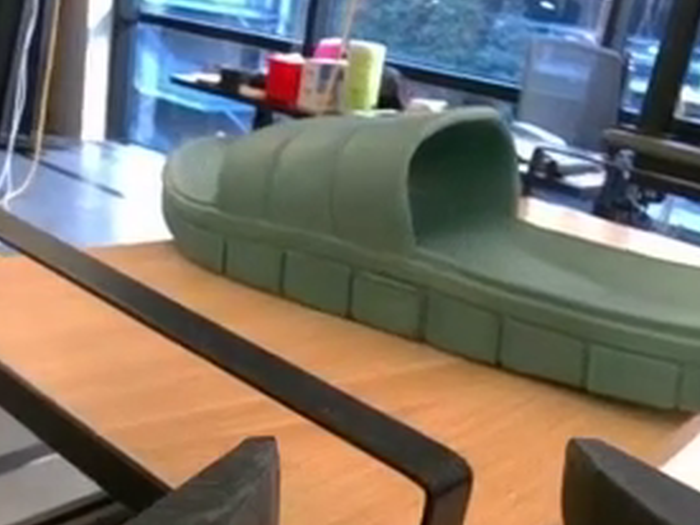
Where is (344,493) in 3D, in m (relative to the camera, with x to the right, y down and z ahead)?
(-0.001, 0.046, 0.160)

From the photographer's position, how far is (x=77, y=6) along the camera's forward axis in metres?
4.685

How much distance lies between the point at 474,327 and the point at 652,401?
0.050 metres

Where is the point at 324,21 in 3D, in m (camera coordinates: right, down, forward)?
(-0.122, -1.137, 4.030)

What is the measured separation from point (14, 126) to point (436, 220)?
4415 mm

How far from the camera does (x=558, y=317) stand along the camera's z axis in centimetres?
21.9

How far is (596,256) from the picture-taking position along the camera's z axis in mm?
265

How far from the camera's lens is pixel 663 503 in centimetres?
8.1

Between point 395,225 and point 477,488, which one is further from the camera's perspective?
point 395,225

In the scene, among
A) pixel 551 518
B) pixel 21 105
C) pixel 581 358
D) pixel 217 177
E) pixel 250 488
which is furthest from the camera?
pixel 21 105

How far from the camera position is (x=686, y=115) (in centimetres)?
115.0

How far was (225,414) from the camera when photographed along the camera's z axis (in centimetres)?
18.3

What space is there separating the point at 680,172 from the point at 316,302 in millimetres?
937

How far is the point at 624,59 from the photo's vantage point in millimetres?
3176

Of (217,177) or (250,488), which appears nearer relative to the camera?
(250,488)

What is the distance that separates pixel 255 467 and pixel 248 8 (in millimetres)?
4523

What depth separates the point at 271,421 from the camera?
0.183 metres

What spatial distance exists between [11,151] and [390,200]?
4402 millimetres

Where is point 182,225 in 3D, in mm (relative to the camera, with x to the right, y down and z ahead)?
(-54, -11, 266)

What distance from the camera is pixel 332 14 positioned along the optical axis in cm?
400.3

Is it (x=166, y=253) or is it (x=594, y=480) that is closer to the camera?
(x=594, y=480)

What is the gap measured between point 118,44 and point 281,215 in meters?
5.005

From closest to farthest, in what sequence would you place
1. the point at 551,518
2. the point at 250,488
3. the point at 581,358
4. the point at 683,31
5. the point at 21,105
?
the point at 250,488 < the point at 551,518 < the point at 581,358 < the point at 683,31 < the point at 21,105
